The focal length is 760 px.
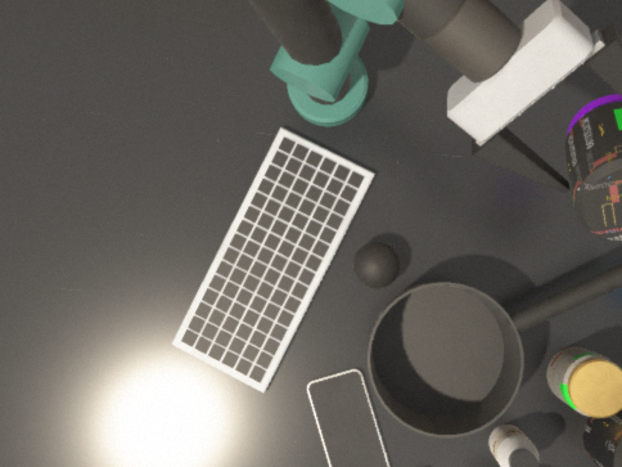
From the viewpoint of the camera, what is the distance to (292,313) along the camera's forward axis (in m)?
0.934

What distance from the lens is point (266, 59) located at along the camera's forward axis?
96.2 cm

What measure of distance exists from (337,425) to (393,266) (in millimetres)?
209

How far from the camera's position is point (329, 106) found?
919 mm

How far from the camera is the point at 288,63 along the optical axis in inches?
29.42

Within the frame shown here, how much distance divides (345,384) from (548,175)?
389 millimetres

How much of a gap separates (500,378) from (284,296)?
0.276 m

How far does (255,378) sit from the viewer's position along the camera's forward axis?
0.932 metres

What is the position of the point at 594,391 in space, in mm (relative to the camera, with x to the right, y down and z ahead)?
(303, 169, 818)

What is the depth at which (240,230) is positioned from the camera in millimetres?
940

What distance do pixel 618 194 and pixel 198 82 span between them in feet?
1.800

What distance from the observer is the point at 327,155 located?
938mm

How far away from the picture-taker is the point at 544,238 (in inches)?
36.56

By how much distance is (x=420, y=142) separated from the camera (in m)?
0.944

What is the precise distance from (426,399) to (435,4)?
52.2cm

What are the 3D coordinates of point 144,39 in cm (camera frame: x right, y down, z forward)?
(-21.3, -24.8, 97.5)

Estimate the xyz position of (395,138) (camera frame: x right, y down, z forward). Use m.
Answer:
(0.104, -0.118, 0.946)

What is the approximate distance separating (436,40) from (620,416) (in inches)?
18.92
